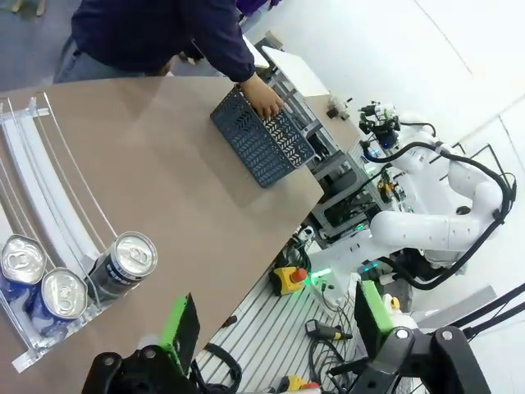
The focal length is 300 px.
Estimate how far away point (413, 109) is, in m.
3.63
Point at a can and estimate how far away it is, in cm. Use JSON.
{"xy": [61, 300], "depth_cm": 22.5}
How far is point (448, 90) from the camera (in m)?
3.28
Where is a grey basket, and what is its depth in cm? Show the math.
Pixel: (271, 147)
Opposite edges: (230, 91), (290, 172)
Size in pixels = √((290 − 230)² + (172 − 91)²) = 101 px
Physical size ≈ 28.6 cm
Depth = focal length × physical size / size in pixels = 300 × 28.6 / 101 = 85.0 cm
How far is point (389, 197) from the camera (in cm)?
279.4
